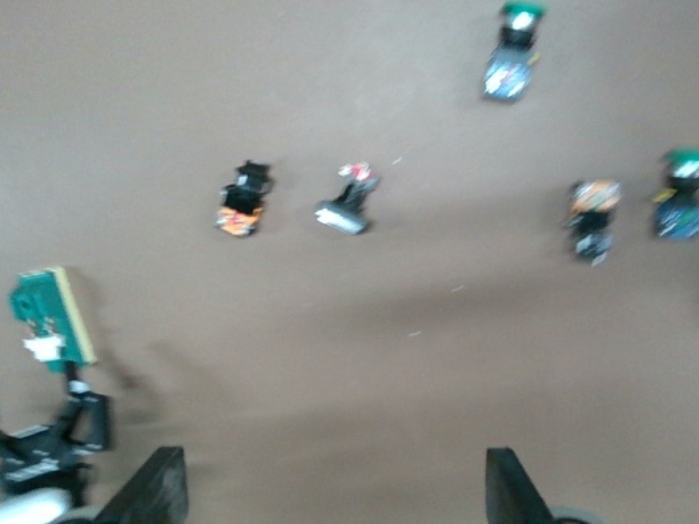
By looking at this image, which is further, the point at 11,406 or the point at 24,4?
the point at 11,406

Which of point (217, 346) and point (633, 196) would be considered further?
point (217, 346)

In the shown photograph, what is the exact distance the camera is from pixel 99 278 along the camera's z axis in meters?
0.60

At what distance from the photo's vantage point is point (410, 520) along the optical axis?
1.992 ft

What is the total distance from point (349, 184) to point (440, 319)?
171mm

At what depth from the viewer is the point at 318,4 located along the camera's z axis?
49.3 centimetres

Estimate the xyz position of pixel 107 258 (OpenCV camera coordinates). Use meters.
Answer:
(-0.276, -0.003, 0.592)

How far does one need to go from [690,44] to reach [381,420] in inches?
18.74

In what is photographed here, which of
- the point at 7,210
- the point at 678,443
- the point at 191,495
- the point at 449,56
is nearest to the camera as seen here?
the point at 449,56

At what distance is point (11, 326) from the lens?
63.4 cm

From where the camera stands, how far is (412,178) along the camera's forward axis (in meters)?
0.52

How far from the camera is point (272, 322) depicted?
0.58 meters

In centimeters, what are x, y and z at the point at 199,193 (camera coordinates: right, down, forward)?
(-16.0, -7.3, 55.6)

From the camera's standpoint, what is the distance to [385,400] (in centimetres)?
57.6

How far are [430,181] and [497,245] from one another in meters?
0.09

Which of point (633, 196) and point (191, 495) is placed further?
point (191, 495)

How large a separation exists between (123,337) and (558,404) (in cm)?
50.3

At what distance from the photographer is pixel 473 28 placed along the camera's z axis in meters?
0.48

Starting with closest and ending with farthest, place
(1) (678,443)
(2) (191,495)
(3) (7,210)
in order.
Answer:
1. (1) (678,443)
2. (3) (7,210)
3. (2) (191,495)

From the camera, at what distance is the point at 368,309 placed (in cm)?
55.4

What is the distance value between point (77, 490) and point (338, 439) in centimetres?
28.4

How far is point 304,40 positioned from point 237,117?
3.94 inches

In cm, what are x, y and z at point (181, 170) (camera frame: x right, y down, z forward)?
(-17.7, -9.6, 55.3)
